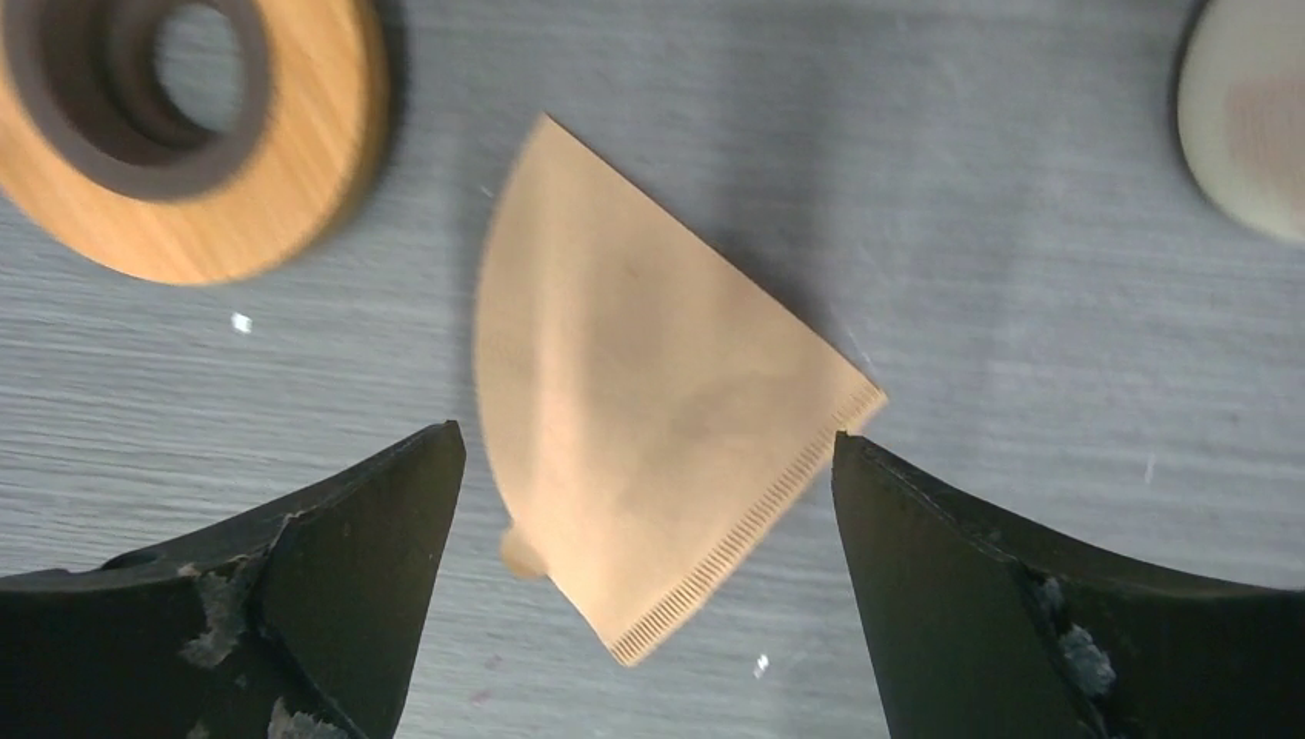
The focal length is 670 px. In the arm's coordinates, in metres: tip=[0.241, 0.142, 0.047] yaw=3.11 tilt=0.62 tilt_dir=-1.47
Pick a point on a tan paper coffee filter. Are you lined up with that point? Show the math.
Tan paper coffee filter: pixel (668, 396)
Going straight down, the gripper lands at: (657, 396)
Offset right in the image ≈ 0.003 m
Offset up in the image ≈ 0.000 m
Image right, in the arm's axes = (cos(yaw), sin(yaw)) = (cos(3.11), sin(3.11)) = (-1.000, 0.032)
Image up, in the arm's axes = (-sin(yaw), cos(yaw)) = (-0.032, -1.000)
Move = offset right × image right + offset up × image up = 0.003 × (-1.000, 0.032) + 0.000 × (-0.032, -1.000) = (-0.003, 0.000) m
Goal = tip + move = (0.241, 0.142) + (-0.003, 0.000) = (0.238, 0.142) m
Length of the move = √((-0.003)² + 0.000²) = 0.003 m
Lined up (within 0.02 m)? 0.003 < 0.02, so yes
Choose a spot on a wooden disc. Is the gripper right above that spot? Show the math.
Wooden disc: pixel (1239, 111)
Going straight down, the gripper lands at: (657, 396)
Offset right in the image ≈ 0.123 m
Offset up in the image ≈ 0.073 m
Image right, in the arm's axes = (cos(yaw), sin(yaw)) = (cos(3.11), sin(3.11)) = (-1.000, 0.032)
Image up, in the arm's axes = (-sin(yaw), cos(yaw)) = (-0.032, -1.000)
Move = offset right × image right + offset up × image up = 0.123 × (-1.000, 0.032) + 0.073 × (-0.032, -1.000) = (-0.125, -0.069) m
Goal = tip + move = (0.241, 0.142) + (-0.125, -0.069) = (0.116, 0.073) m
Length of the move = √((-0.125)² + (-0.069)²) = 0.143 m
Lined up (within 0.02 m)? 0.143 ≥ 0.02, so no
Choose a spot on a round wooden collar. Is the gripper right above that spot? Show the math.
Round wooden collar: pixel (183, 203)
Going straight down, the gripper lands at: (657, 396)
Offset right in the image ≈ -0.110 m
Offset up in the image ≈ 0.053 m
Image right, in the arm's axes = (cos(yaw), sin(yaw)) = (cos(3.11), sin(3.11)) = (-1.000, 0.032)
Image up, in the arm's axes = (-sin(yaw), cos(yaw)) = (-0.032, -1.000)
Move = offset right × image right + offset up × image up = -0.110 × (-1.000, 0.032) + 0.053 × (-0.032, -1.000) = (0.108, -0.057) m
Goal = tip + move = (0.241, 0.142) + (0.108, -0.057) = (0.349, 0.085) m
Length of the move = √(0.108² + (-0.057)²) = 0.122 m
Lined up (within 0.02 m)? 0.122 ≥ 0.02, so no
